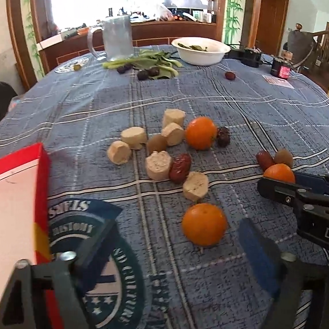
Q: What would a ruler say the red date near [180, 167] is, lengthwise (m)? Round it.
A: 0.03 meters
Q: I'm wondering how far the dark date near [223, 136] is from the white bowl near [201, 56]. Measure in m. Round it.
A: 0.28 meters
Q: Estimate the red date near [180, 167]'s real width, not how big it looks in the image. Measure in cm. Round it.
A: 2 centimeters
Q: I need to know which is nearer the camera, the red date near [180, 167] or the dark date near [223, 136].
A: the red date
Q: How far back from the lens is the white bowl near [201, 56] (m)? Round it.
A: 0.35 meters
